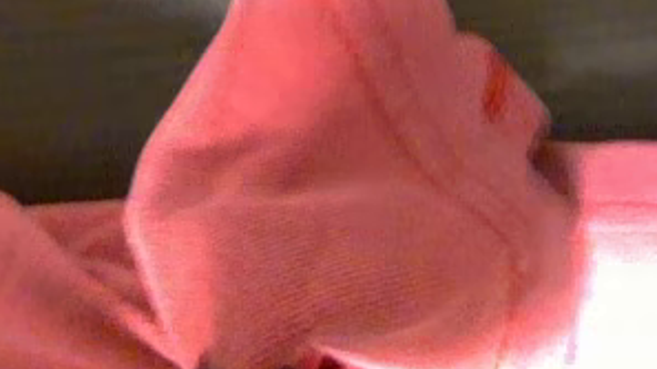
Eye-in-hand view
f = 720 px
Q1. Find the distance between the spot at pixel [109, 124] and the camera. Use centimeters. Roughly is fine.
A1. about 18 centimetres

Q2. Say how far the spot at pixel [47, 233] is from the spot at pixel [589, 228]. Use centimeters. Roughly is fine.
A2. about 13 centimetres

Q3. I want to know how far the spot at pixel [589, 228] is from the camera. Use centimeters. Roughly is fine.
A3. about 15 centimetres

